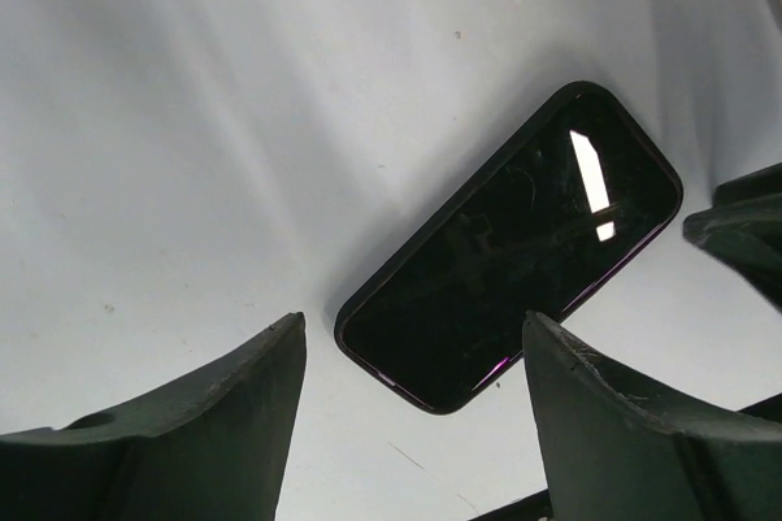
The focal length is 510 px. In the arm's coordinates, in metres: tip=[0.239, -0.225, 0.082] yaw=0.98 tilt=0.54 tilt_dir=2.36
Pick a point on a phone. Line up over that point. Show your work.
Phone: pixel (513, 244)
Spot straight below the gripper: (395, 250)
Error right in the image ≈ 0.049 m
Error up in the image ≈ 0.001 m
Image right, in the arm's axes = (cos(yaw), sin(yaw)) = (cos(0.98), sin(0.98)) = (0.557, 0.830)
Image up, in the arm's axes = (-sin(yaw), cos(yaw)) = (-0.830, 0.557)
Move = error right × image right + error up × image up = 0.049 × (0.557, 0.830) + 0.001 × (-0.830, 0.557) = (0.026, 0.041) m
New position = tip + move = (0.239, -0.225) + (0.026, 0.041) = (0.265, -0.184) m
Length of the move = √(0.026² + 0.041²) = 0.049 m
Lined up already (within 0.02 m)? 0.049 ≥ 0.02, so no
